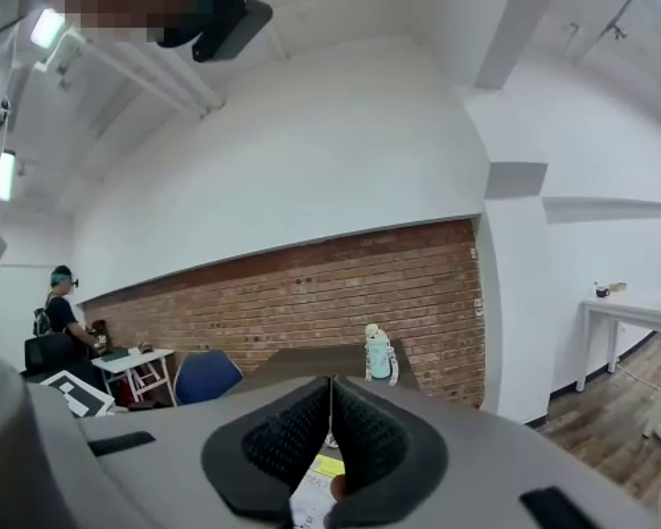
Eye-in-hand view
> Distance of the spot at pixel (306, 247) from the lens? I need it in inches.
54.6
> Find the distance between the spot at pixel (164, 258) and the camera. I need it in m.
1.485
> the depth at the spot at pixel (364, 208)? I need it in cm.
118.2
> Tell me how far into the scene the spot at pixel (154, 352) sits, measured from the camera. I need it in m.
1.548
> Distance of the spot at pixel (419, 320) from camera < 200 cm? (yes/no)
yes
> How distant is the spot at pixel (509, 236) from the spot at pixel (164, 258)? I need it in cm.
260.5
